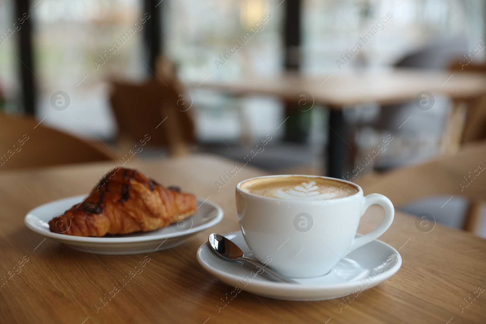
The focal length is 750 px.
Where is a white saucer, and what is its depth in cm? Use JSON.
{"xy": [309, 289], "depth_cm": 53.5}
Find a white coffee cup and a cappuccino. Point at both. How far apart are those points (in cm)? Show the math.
White coffee cup: at (306, 229), depth ~ 56.9 cm
Cappuccino: at (299, 188), depth ~ 60.6 cm
Difference in the image plane ~ 3.0 cm
Depth difference = 60.6 - 56.9 = 3.7 cm
Total distance = sqrt(difference in the image plane**2 + depth difference**2) = sqrt(3.0**2 + 3.7**2) = 4.8 cm
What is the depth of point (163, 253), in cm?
65.3
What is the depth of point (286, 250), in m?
0.573
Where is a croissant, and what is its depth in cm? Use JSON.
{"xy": [124, 207], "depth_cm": 64.6}
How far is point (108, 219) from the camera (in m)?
0.639
